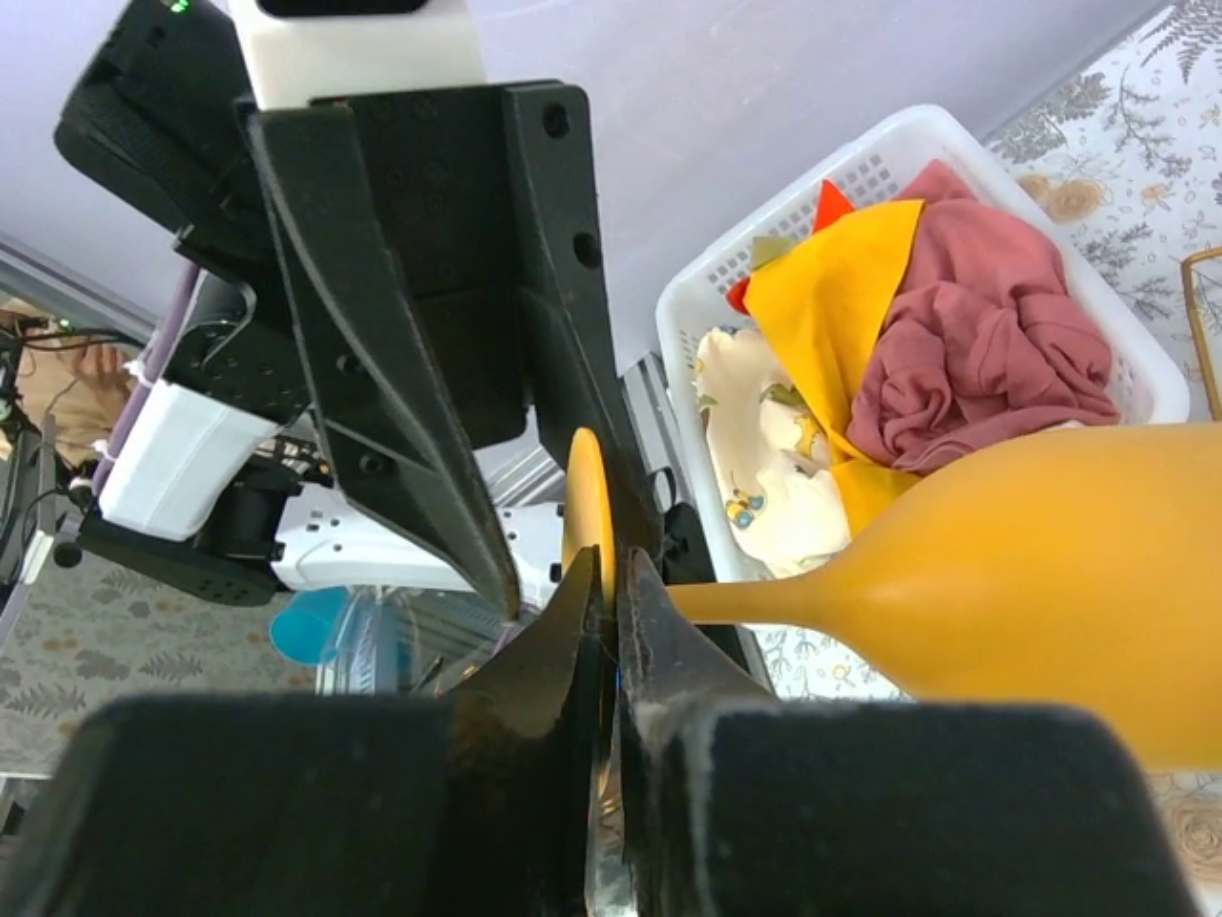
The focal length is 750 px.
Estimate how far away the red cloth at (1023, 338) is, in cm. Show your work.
Actual span ≈ 13.1 cm
Edges: (890, 308), (1111, 358)
Span in pixels = √((1111 - 890)² + (358 - 308)²) = 227 px
Distance = focal length × actual span / span in pixels = 750 × 13.1 / 227 = 43.3 cm
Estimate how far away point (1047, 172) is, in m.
0.577
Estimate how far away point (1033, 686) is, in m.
0.139
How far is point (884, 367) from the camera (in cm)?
44.3
